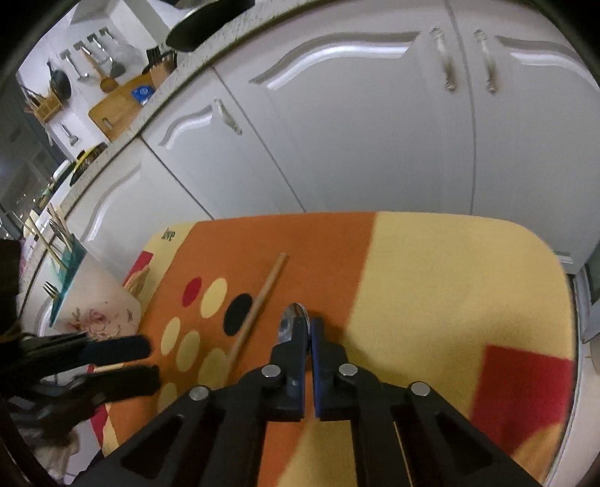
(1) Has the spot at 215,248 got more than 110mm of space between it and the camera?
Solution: yes
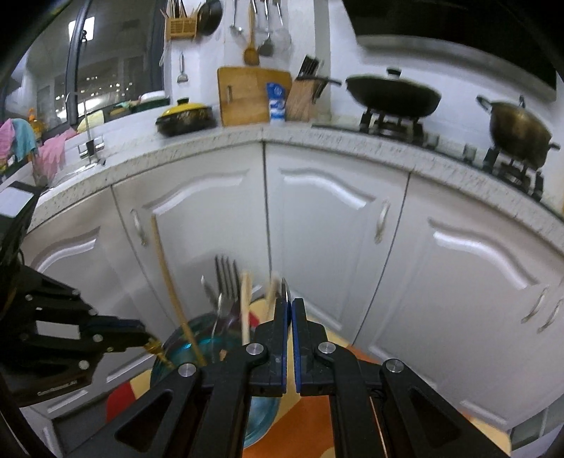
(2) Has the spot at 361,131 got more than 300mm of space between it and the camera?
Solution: yes
